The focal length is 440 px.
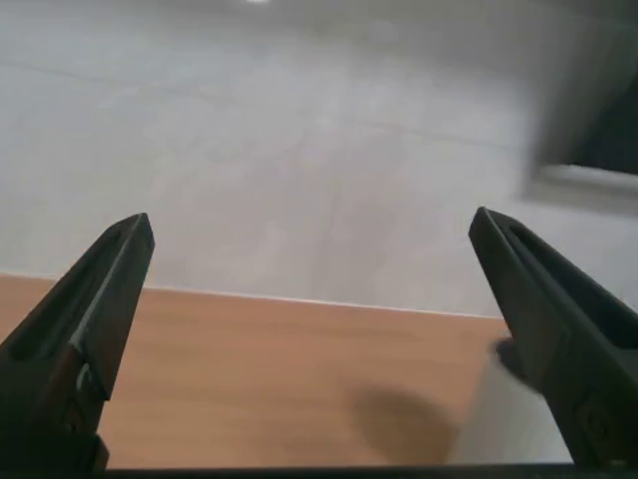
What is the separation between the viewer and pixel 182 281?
2.970 ft

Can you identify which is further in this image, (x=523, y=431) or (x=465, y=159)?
(x=465, y=159)

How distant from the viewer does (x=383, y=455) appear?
0.546 meters

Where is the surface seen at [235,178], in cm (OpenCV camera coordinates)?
(-16.6, -12.1, 85.3)

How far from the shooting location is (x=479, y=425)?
1.491ft

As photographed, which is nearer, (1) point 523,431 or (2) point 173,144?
(1) point 523,431

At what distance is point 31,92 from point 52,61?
0.067 meters

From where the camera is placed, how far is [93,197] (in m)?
0.805

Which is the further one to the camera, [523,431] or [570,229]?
[570,229]

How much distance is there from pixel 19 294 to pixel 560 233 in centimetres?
114.8

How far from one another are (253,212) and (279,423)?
0.449 meters

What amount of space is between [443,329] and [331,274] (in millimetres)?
266

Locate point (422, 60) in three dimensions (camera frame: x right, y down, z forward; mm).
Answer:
(198, -347, 857)

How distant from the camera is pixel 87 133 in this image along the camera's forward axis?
76.4 cm

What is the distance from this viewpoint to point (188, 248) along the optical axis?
0.882m

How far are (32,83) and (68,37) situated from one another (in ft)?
0.338

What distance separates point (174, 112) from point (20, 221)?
0.371 meters

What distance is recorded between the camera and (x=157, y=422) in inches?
20.12

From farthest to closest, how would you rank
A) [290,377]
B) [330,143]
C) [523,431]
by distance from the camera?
1. [330,143]
2. [290,377]
3. [523,431]

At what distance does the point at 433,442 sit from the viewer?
596 millimetres

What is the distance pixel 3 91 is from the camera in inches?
28.05

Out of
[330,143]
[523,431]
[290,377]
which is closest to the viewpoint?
[523,431]

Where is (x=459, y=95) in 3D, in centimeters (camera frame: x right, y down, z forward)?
(28.0, -29.0, 89.6)
